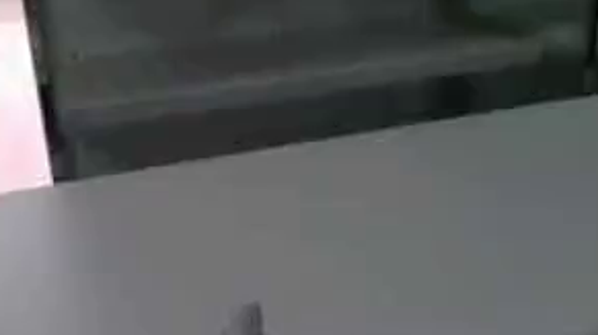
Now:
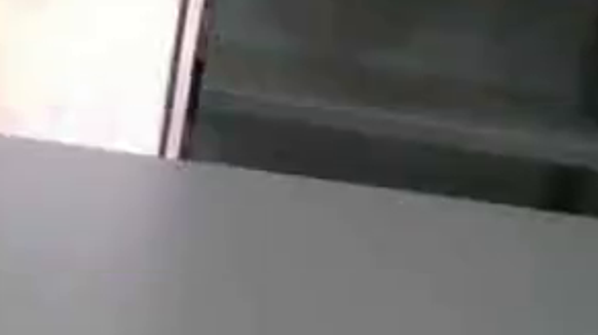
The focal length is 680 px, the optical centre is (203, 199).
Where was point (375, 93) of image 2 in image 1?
[238, 64]
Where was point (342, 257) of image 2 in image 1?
[183, 238]
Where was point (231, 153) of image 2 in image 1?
[120, 163]
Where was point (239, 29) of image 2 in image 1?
[94, 42]
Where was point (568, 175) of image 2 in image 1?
[451, 86]
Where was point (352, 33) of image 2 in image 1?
[205, 14]
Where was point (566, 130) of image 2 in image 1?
[429, 44]
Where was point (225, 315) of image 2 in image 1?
out of view
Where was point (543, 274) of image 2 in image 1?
[393, 190]
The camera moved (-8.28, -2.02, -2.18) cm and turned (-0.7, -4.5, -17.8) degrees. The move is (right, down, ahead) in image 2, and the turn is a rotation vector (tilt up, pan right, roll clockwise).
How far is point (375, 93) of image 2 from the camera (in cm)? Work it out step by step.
Match in image 1: (238, 64)
Lens distortion: small
Without the rotation = (238, 64) rotated by (0.7, 4.5, 17.8) degrees = (333, 80)
Shift in x = 333 - 375 = -42 px
Pixels from centre = 333 - 203 = 130 px
Depth = (focal length * move right - pixels from centre * move ahead) / shift = (680 * (-8.28) - 130 * (-2.18)) / (-42) = (-5630.4 - (-283.4)) / (-42) = -5347 / (-42) = 127.3 cm
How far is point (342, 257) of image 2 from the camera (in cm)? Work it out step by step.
Match in image 1: (183, 238)
Lens distortion: small
Without the rotation = (183, 238) rotated by (0.7, 4.5, 17.8) degrees = (226, 230)
Shift in x = 226 - 342 = -116 px
Pixels from centre = 226 - 203 = 23 px
Depth = (focal length * move right - pixels from centre * move ahead) / shift = (680 * (-8.28) - 23 * (-2.18)) / (-116) = (-5630.4 - (-50.14)) / (-116) = -5580.26 / (-116) = 48.1 cm
